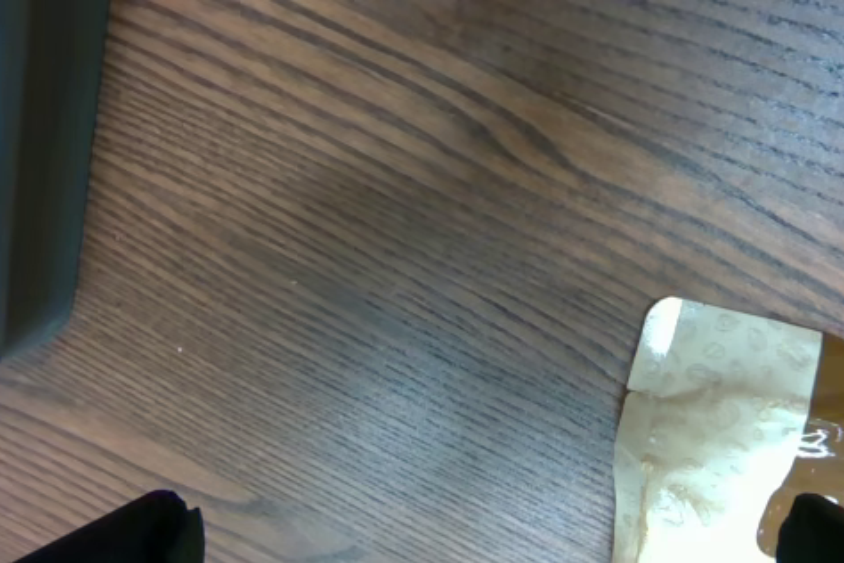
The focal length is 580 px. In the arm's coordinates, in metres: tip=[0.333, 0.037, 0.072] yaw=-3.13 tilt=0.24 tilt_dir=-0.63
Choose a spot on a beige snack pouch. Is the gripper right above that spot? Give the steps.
Beige snack pouch: at (775, 412)
Spot straight below the gripper: (520, 352)
Offset right in the image ~ 0.071 m
Offset up in the image ~ -0.011 m
Image right, in the arm's axes = (cos(yaw), sin(yaw)) = (cos(-3.13), sin(-3.13)) = (-1.000, -0.012)
Image up, in the arm's axes = (-sin(yaw), cos(yaw)) = (0.012, -1.000)
Move = offset right * image right + offset up * image up = 0.071 * (-1.000, -0.012) + (-0.011) * (0.012, -1.000) = (-0.071, 0.010) m
Goal = tip + move = (0.333, 0.037) + (-0.071, 0.010) = (0.262, 0.047) m
Distance to move = sqrt((-0.071)**2 + 0.010**2) = 0.072 m
Lined up (within 0.02 m)? 0.072 >= 0.02, so no
